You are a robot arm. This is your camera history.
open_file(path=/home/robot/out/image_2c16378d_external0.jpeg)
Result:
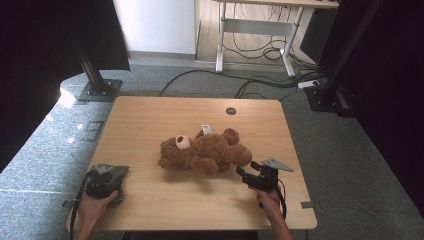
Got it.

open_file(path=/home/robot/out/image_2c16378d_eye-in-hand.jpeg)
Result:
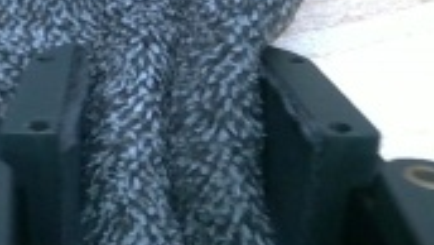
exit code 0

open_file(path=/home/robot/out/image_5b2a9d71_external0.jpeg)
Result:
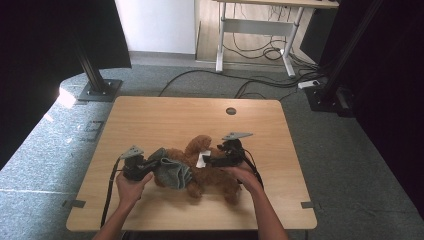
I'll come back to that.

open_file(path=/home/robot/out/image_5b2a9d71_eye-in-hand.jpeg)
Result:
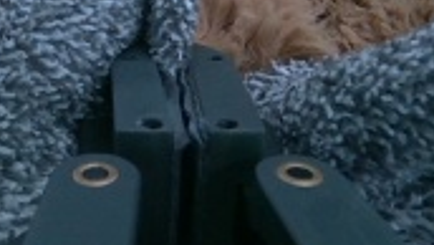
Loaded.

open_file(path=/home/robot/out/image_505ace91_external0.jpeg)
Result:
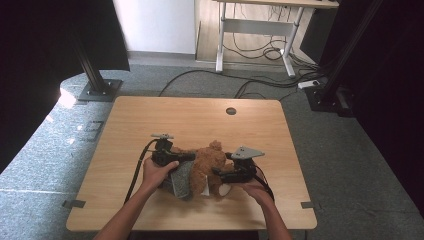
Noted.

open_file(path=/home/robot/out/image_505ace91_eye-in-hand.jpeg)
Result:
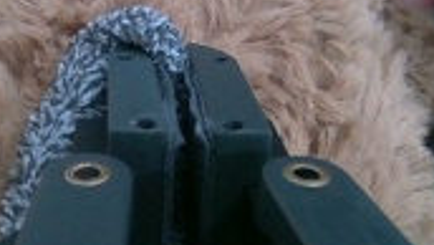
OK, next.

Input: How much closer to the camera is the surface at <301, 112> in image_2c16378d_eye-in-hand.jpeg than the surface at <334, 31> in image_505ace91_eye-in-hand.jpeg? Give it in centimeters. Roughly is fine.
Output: 8cm
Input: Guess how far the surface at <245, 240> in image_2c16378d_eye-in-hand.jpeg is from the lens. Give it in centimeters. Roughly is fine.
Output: about 9cm
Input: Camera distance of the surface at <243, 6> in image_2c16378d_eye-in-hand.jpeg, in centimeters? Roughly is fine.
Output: about 10cm
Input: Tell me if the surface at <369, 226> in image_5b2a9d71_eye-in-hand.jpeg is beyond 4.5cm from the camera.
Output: yes
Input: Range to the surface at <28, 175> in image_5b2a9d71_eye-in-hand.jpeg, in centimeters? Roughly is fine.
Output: about 9cm
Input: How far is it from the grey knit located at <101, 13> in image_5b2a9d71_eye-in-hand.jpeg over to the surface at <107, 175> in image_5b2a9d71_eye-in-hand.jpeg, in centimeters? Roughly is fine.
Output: about 4cm
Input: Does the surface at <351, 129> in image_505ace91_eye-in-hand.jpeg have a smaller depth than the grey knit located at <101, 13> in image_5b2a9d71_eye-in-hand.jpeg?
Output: no
